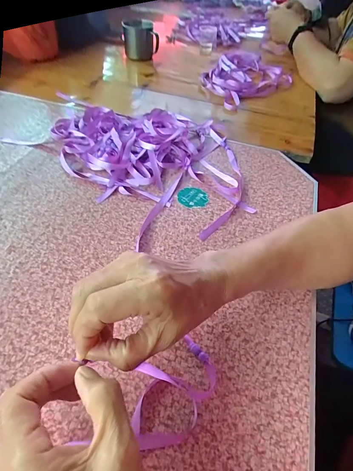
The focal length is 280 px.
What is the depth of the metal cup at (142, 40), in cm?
81.7
